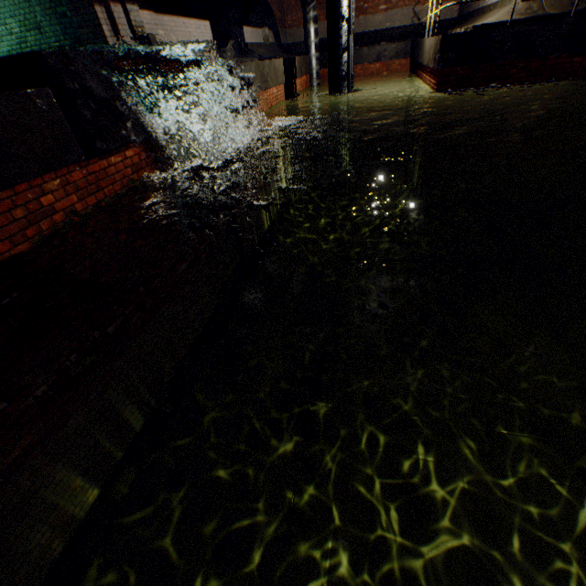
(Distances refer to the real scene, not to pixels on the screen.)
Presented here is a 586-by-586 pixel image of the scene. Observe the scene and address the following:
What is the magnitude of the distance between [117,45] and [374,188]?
10125mm

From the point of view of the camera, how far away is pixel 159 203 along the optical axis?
468cm

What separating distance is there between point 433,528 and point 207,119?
318 inches

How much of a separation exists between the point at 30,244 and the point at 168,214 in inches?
87.0

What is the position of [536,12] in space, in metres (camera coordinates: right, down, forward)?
(6.42, -7.42, 7.74)

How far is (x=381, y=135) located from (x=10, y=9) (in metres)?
16.4

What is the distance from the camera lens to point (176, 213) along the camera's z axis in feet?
16.7

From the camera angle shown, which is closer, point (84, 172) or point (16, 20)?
point (84, 172)

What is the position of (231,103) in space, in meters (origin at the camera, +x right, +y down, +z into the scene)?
(-1.39, -4.26, 6.57)

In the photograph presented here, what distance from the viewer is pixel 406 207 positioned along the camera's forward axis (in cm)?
1020

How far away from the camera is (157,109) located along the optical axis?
440cm

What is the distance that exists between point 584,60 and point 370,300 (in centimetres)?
765

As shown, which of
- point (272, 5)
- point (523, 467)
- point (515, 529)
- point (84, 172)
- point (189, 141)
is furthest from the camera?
point (272, 5)

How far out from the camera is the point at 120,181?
3.93m

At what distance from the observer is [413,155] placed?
465 inches

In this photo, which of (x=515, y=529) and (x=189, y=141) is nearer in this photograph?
(x=515, y=529)

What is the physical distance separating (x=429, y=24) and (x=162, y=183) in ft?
63.4

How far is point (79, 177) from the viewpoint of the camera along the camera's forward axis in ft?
11.1

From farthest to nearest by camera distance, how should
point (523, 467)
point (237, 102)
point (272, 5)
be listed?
point (272, 5) > point (237, 102) > point (523, 467)

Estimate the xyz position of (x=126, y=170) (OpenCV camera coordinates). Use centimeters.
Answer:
(-228, -168, 402)

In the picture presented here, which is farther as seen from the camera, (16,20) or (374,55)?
(374,55)

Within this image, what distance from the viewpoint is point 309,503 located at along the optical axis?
4340 mm

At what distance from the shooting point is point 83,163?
3.42m
